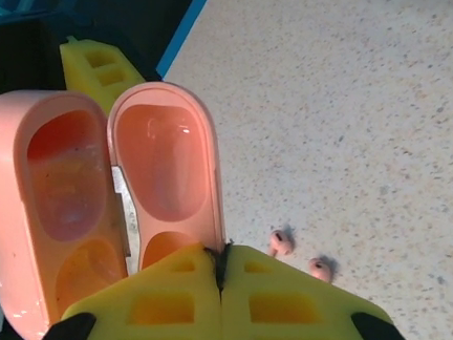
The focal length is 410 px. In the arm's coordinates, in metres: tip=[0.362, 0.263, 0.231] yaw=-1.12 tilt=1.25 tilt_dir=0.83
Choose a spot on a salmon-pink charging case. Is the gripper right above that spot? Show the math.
Salmon-pink charging case: at (43, 150)
Going straight down, the gripper lands at: (222, 268)
Error right in the picture ~ -0.004 m
Error up in the picture ~ 0.015 m
Picture right, in the arm's axes = (cos(yaw), sin(yaw)) = (cos(-1.12), sin(-1.12)) = (0.436, -0.900)
Picture up, in the arm's axes = (-sin(yaw), cos(yaw)) = (0.900, 0.436)
Move = error right * picture right + error up * picture up = -0.004 * (0.436, -0.900) + 0.015 * (0.900, 0.436) = (0.012, 0.010) m
New position = tip + move = (0.362, 0.263) + (0.012, 0.010) = (0.374, 0.273) m
Length of the move = sqrt(0.012**2 + 0.010**2) = 0.016 m
Lined up (within 0.02 m)? 0.016 < 0.02, so yes
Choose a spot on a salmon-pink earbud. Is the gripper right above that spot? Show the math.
Salmon-pink earbud: at (281, 245)
Going straight down, the gripper lands at: (222, 268)
Error right in the picture ~ -0.160 m (measured parallel to the ground, though from here the point appears right of the landing spot)
Error up in the picture ~ 0.090 m
Picture right, in the arm's axes = (cos(yaw), sin(yaw)) = (cos(-1.12), sin(-1.12)) = (0.436, -0.900)
Picture up, in the arm's axes = (-sin(yaw), cos(yaw)) = (0.900, 0.436)
Move = error right * picture right + error up * picture up = -0.160 * (0.436, -0.900) + 0.090 * (0.900, 0.436) = (0.011, 0.183) m
New position = tip + move = (0.362, 0.263) + (0.011, 0.183) = (0.373, 0.446) m
Length of the move = sqrt(0.011**2 + 0.183**2) = 0.183 m
Lined up (within 0.02 m)? 0.183 >= 0.02, so no
